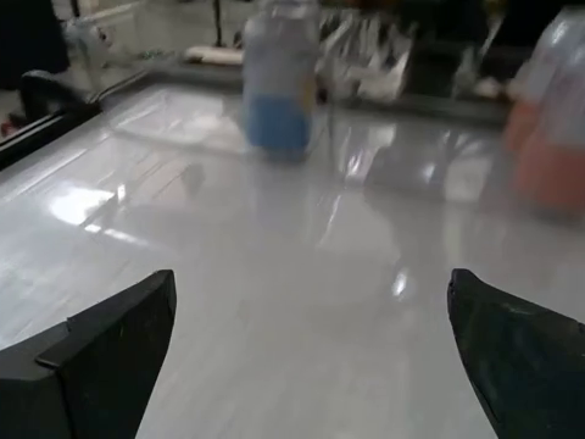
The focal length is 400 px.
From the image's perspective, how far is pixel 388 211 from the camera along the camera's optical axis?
0.329 meters

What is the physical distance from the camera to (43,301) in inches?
9.64

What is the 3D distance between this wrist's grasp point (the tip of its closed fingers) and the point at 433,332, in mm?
154

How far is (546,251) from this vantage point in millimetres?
292

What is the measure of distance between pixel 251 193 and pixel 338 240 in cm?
9.4

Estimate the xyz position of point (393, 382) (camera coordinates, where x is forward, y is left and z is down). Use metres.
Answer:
(0.209, -0.053, 0.086)

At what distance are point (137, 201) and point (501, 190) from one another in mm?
320

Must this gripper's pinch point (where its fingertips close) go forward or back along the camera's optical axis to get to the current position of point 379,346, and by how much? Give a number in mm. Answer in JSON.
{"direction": "forward", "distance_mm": 116}

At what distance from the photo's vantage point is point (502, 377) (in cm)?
8.3

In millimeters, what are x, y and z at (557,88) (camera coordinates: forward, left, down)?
(288, -189, -94)

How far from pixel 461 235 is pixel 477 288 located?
22.8 centimetres

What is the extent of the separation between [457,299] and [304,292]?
0.164 meters

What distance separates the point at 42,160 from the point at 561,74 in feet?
1.494

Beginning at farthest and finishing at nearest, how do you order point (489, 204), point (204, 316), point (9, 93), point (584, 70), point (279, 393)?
point (9, 93)
point (489, 204)
point (584, 70)
point (204, 316)
point (279, 393)

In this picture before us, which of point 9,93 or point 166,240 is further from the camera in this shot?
point 9,93

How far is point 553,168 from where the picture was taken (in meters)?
0.306

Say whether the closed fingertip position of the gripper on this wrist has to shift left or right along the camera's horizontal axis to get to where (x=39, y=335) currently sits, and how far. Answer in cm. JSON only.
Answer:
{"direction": "left", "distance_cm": 5.0}

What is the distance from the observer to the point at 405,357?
0.724 feet

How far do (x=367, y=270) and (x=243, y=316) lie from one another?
0.092 m

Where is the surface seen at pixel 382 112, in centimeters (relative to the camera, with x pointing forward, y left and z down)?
(48.8, -10.9, -13.0)

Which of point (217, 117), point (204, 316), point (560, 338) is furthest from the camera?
point (217, 117)

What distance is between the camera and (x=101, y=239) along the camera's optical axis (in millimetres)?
293

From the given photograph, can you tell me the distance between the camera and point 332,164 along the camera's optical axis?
1.272ft

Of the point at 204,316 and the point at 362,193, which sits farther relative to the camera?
the point at 362,193

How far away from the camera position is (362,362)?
0.714 feet

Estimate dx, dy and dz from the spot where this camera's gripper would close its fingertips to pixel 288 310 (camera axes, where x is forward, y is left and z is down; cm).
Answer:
(13.5, 0.9, 3.6)

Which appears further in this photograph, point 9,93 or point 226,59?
point 9,93
